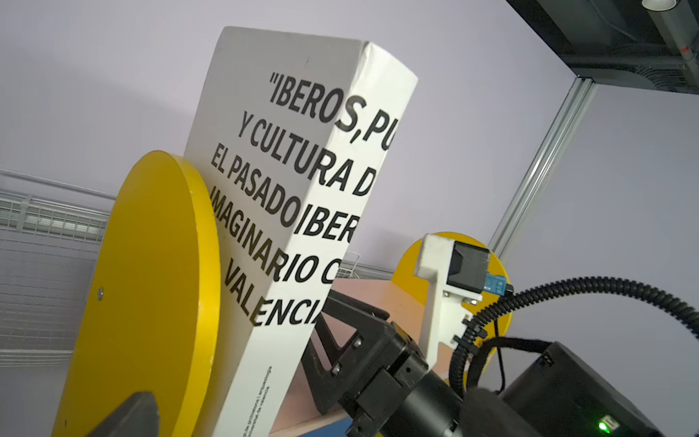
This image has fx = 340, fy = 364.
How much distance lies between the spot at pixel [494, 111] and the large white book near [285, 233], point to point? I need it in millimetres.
Approximately 747 millimetres.
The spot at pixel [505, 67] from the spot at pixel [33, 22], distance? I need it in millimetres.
Approximately 784 millimetres.
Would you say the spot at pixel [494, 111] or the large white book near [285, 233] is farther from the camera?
The spot at pixel [494, 111].
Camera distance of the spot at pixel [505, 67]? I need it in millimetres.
Approximately 749 millimetres.
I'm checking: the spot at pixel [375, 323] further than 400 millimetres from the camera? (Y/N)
N.
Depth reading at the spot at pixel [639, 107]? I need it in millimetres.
Approximately 818 millimetres.
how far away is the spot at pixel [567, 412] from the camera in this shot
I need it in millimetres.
Approximately 211 millimetres.
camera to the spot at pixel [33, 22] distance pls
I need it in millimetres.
Approximately 324 millimetres.
